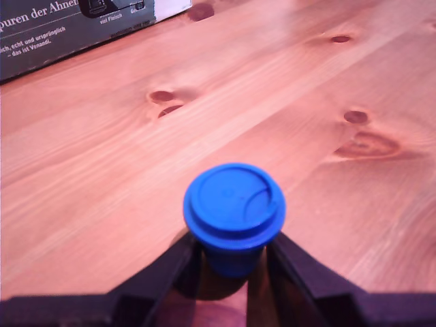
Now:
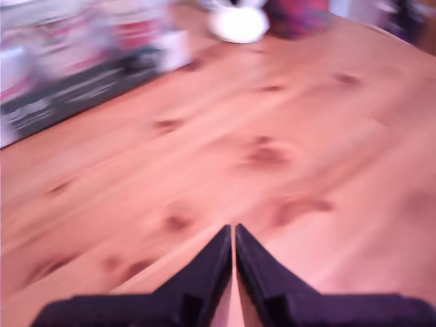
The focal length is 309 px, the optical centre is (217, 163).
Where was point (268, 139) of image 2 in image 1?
[365, 115]
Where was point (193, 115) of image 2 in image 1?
[213, 80]
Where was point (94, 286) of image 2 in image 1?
out of view
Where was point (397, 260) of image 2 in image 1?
out of view
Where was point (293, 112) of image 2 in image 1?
[388, 70]
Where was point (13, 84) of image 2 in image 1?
out of view
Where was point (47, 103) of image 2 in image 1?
out of view
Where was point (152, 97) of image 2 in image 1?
[137, 55]
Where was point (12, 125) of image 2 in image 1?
out of view
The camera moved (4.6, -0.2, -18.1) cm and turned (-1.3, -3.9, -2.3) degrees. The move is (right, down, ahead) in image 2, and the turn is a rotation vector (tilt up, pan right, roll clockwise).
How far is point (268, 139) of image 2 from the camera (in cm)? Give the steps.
Match in image 1: (365, 115)
Lens distortion: small
Without the rotation = (365, 115) rotated by (1.3, 3.9, 2.3) degrees = (394, 113)
Disparity in x = 394 - 268 = 126 px
Pixels from centre = 394 - 217 = 177 px
Depth = (focal length × move right - pixels from centre × move ahead) / disparity = (309 × 4.6 - 177 × (-18.1)) / 126 = (1421.4 - (-3203.7)) / 126 = 4625.1 / 126 = 36.7 cm
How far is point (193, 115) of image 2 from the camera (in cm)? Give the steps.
Match in image 1: (213, 80)
Lens distortion: small
Without the rotation = (213, 80) rotated by (1.3, 3.9, 2.3) degrees = (238, 73)
Disparity in x = 238 - 193 = 45 px
Pixels from centre = 238 - 217 = 21 px
Depth = (focal length × move right - pixels from centre × move ahead) / disparity = (309 × 4.6 - 21 × (-18.1)) / 45 = (1421.4 - (-380.1)) / 45 = 1801.5 / 45 = 40.0 cm
